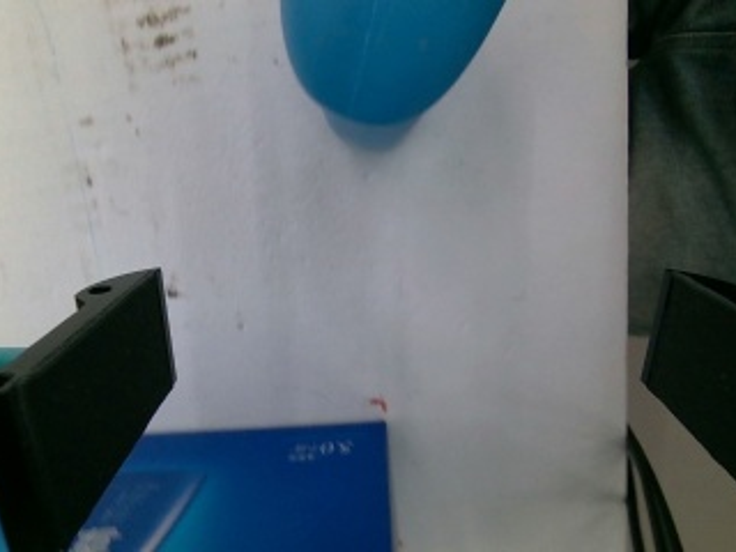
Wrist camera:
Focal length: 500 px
pixel (175, 141) depth from viewpoint: 268 mm.
pixel (373, 182) ↔ pixel (175, 141) distance: 109 mm.
pixel (486, 435)–pixel (208, 376) distance: 169 mm.
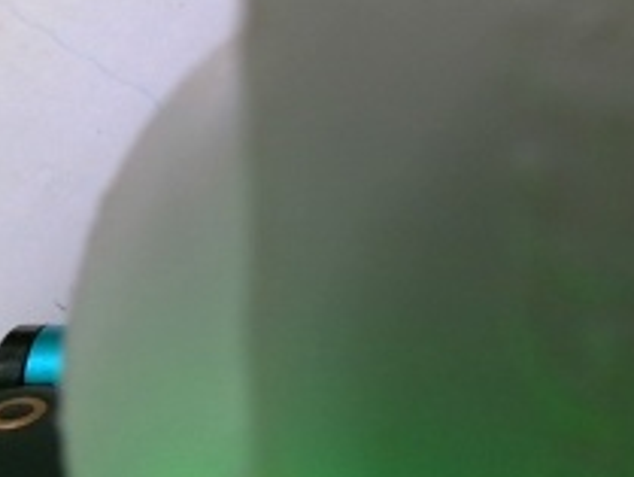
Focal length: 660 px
pixel (4, 62) depth from viewpoint: 241 mm.
pixel (83, 44) ↔ pixel (13, 302) distance: 95 mm.
pixel (171, 53)–pixel (4, 62) distance: 60 mm.
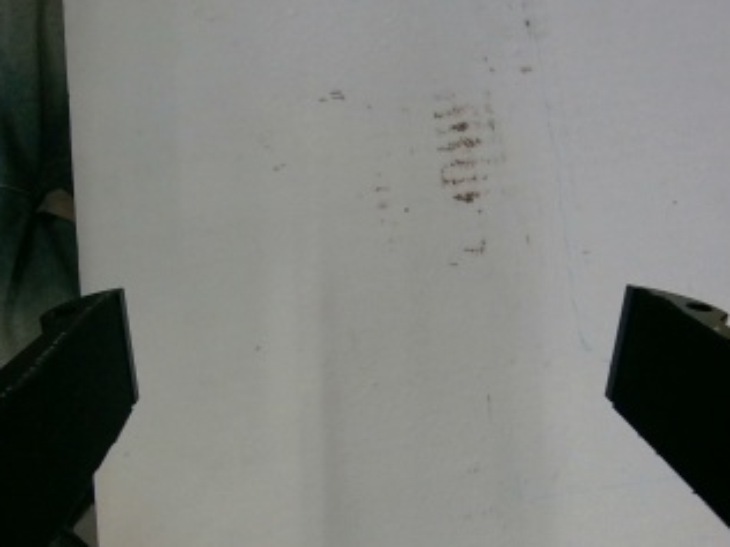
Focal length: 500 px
pixel (310, 280) depth from viewpoint: 302 mm.
pixel (179, 280) ↔ pixel (645, 465) distance: 311 mm.
pixel (310, 280)–pixel (257, 56) distance: 144 mm.
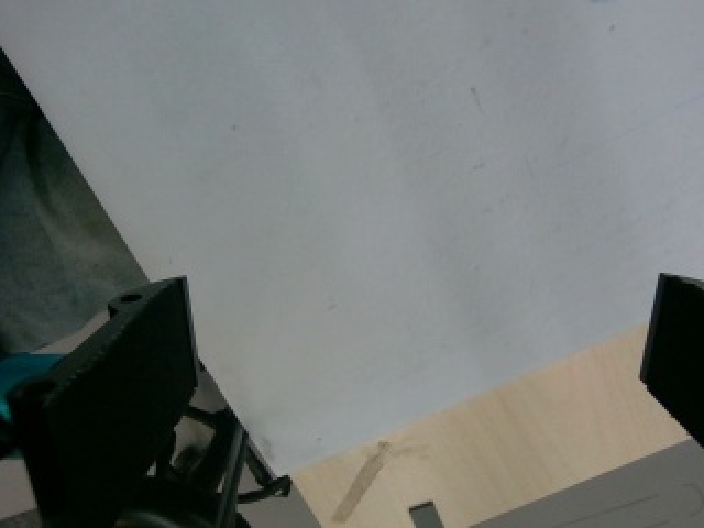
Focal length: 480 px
pixel (592, 443) depth from viewpoint: 354 mm.
pixel (227, 210) ↔ pixel (115, 181) distance: 72 mm.
pixel (592, 443)–pixel (458, 133) distance: 254 mm.
